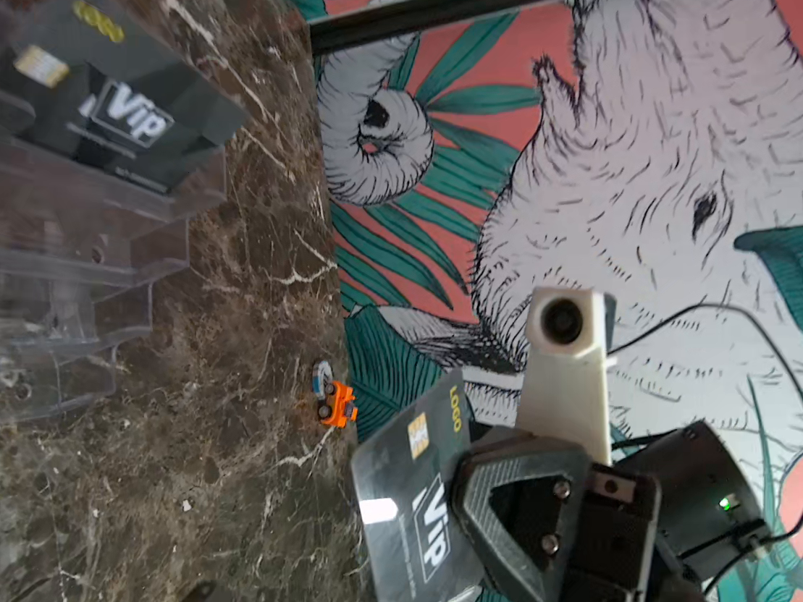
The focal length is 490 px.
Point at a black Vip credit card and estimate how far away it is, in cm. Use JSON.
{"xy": [135, 114], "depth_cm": 17.4}
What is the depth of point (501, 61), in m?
0.678
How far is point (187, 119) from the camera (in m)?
0.192
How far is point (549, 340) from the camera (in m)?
0.241
